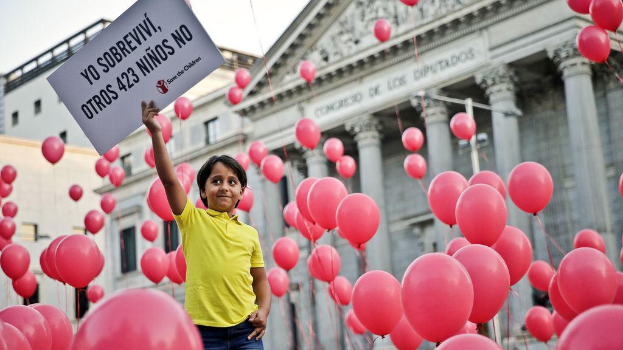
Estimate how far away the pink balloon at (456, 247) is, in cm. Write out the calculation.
Edges: (445, 252), (466, 238)
True size ≈ 32.0 cm
Size in pixels = √((466 − 445)² + (252 − 238)²) = 25 px
Focal length ≈ 800 px
Distance from the camera = focal length × true size ÷ size in pixels = 800 × 32.0 ÷ 25 = 1024.0 cm
